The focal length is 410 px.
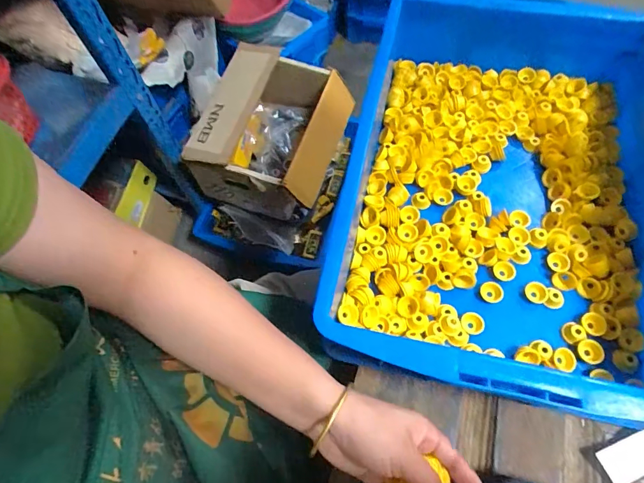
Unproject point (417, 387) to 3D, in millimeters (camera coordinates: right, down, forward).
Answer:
(100, 153, 427)

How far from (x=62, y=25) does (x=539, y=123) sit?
3.057ft

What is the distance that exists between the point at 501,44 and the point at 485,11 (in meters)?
0.066

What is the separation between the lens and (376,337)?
345mm

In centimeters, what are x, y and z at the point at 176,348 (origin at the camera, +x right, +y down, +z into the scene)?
(-12.2, 9.0, 34.0)

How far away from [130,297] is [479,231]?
1.279 feet

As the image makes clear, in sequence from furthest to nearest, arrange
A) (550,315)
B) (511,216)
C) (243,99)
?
1. (243,99)
2. (511,216)
3. (550,315)

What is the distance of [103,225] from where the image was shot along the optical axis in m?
0.301

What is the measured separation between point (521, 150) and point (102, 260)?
519 millimetres

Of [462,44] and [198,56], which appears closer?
[462,44]

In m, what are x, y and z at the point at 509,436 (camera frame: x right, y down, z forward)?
(0.189, 0.196, 0.408)

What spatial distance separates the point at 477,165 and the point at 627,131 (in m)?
0.204

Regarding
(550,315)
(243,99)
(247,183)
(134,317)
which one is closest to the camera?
(134,317)

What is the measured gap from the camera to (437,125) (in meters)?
0.565

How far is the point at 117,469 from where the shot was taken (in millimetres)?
295

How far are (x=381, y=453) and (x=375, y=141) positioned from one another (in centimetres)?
39.8

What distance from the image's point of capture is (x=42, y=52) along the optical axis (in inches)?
32.97

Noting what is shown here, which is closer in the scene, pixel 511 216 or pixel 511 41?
pixel 511 216

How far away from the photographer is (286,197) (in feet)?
2.796

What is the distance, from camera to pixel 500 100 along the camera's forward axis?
579 millimetres

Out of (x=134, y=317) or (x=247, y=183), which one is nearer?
(x=134, y=317)

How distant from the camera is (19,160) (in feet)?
0.776

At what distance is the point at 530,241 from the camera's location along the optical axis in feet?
1.590
